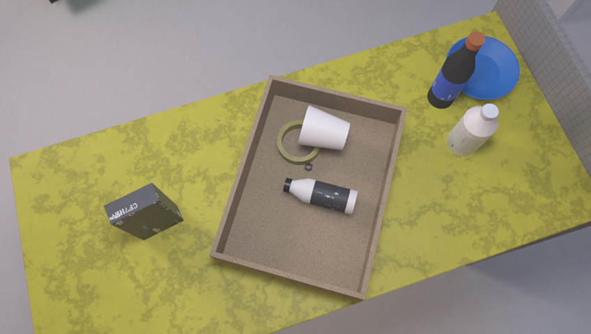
Operator: Please report the distance between the lens and the bottle located at <455, 72>. I need it in inches.
Robot: 35.5 in
Operator: What's nearer the camera in this picture, the surface at <474, 82> or the surface at <245, 68>?
Robot: The surface at <474, 82>
Operator: what is distance of the cup located at <323, 130> to the camera
I need it in inches.
Robot: 36.4 in
